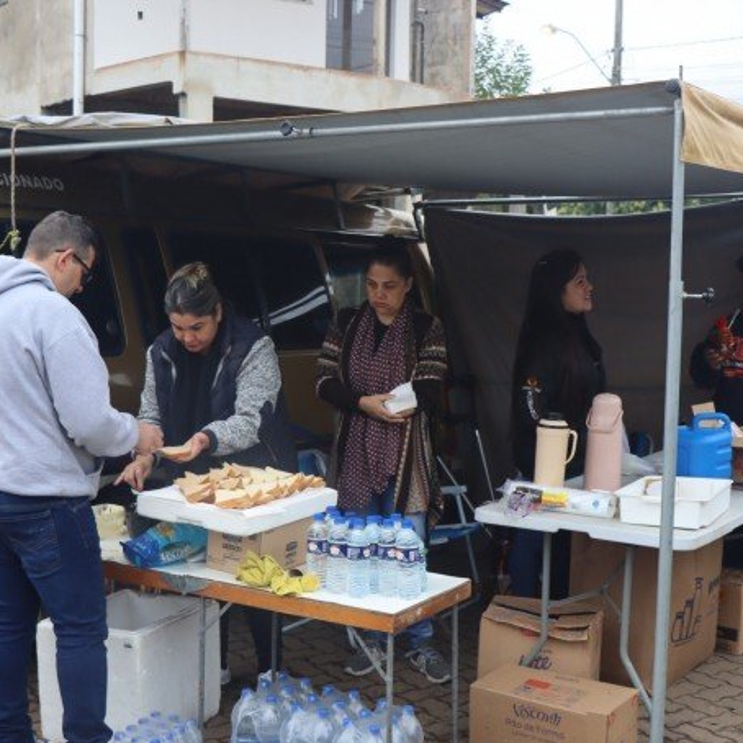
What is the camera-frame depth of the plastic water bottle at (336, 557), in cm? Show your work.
Edges: (336, 511), (335, 593)
Real size across the line of sight ≈ 25.7 cm
Size in the image = √((336 − 335)² + (593 − 511)²) = 82 px
Focal length ≈ 1090 px
Distance from the camera = focal length × real size ÷ size in the image = 1090 × 25.7 ÷ 82 = 341.6 cm
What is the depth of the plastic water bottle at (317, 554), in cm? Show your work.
Edges: (324, 512), (321, 587)
Real size across the line of sight ≈ 24.3 cm
Size in the image = √((324 − 321)² + (587 − 512)²) = 75 px
Distance from the camera = focal length × real size ÷ size in the image = 1090 × 24.3 ÷ 75 = 353.2 cm
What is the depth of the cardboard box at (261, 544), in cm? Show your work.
Edges: (206, 556), (307, 542)
Real size across the line of sight ≈ 33.7 cm
Size in the image = √((307 − 206)² + (556 − 542)²) = 102 px
Distance from the camera = focal length × real size ÷ size in the image = 1090 × 33.7 ÷ 102 = 360.1 cm
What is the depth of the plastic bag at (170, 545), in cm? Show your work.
Edges: (122, 551), (207, 537)
Real size across the line of sight ≈ 29.2 cm
Size in the image = √((207 − 122)² + (551 − 537)²) = 86 px
Distance from the camera = focal length × real size ÷ size in the image = 1090 × 29.2 ÷ 86 = 370.1 cm
